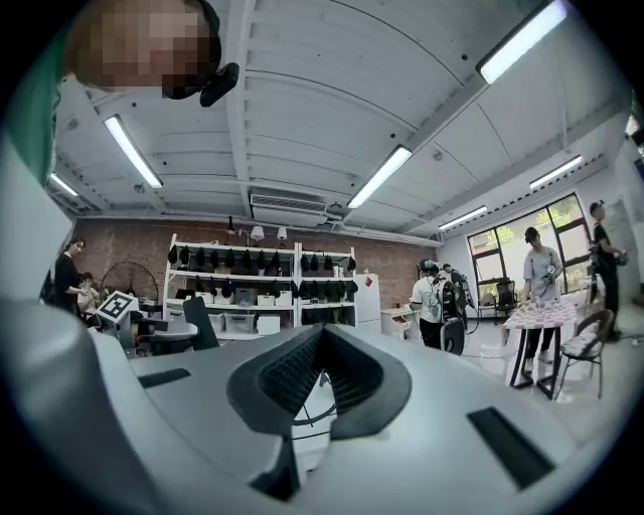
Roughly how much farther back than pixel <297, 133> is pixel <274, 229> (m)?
roughly 1.7 m
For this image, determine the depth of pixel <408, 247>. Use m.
roughly 4.4 m
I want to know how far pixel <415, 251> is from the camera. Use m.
roughly 4.5 m
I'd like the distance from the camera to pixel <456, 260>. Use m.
roughly 4.1 m
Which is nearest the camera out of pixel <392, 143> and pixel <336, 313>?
pixel <392, 143>
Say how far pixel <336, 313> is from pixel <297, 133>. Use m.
roughly 2.7 m
